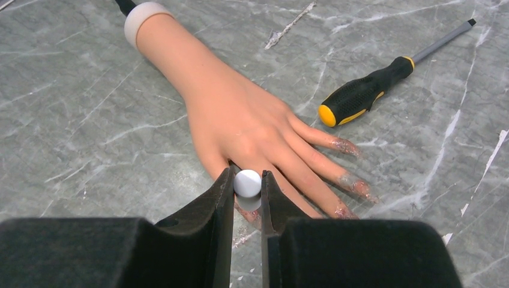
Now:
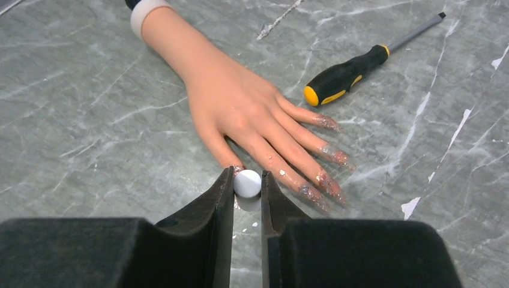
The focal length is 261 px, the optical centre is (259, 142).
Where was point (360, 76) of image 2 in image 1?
[382, 92]
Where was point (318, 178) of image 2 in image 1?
[337, 213]
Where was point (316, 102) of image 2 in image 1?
[332, 123]
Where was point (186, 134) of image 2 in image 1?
[186, 157]
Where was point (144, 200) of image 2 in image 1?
hidden
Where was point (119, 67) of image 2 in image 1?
[112, 79]
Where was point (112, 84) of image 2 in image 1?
[104, 99]
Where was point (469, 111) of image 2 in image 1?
[506, 133]
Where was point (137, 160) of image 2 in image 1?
[131, 187]
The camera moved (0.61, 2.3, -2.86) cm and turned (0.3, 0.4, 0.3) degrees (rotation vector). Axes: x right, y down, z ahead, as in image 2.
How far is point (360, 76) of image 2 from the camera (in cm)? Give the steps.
Same point in image 1: (382, 92)
Lens distortion: small
Without the rotation = (382, 92) rotated by (-0.3, -0.4, -0.3) degrees = (379, 93)
Disparity in x = 379 - 360 = 19 px
Pixels from centre = 379 - 259 = 120 px
Depth = (focal length * move right - pixels from centre * move ahead) / disparity = (261 * 0.61 - 120 * (-2.86)) / 19 = (159.21 - (-343.2)) / 19 = 502.41 / 19 = 26.4 cm
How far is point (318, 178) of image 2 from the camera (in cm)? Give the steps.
Same point in image 1: (337, 213)
Lens distortion: small
Without the rotation = (337, 213) rotated by (-0.3, -0.4, -0.3) degrees = (336, 214)
Disparity in y = 214 - 178 = 36 px
Pixels from centre = 214 - 142 = 72 px
Depth = (focal length * move down - pixels from centre * move ahead) / disparity = (261 * 2.3 - 72 * (-2.86)) / 36 = (600.3 - (-205.92)) / 36 = 806.22 / 36 = 22.4 cm
